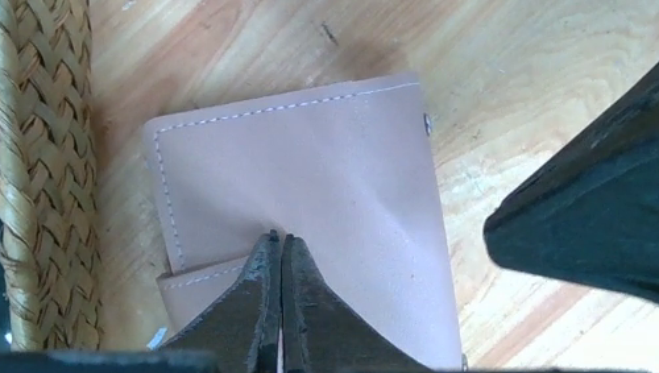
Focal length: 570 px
which of the woven basket at <42, 124> and the spot at <547, 146> does the camera see from farther away
the spot at <547, 146>
I'm wondering how far the woven basket at <42, 124> is from the tan card holder at <313, 172>. A rough figure will do. Write numbers in words.
seven centimetres
What's the distance to the tan card holder at <313, 172> from the camera position? A rough figure will do. Write numbers in words.
fifteen centimetres
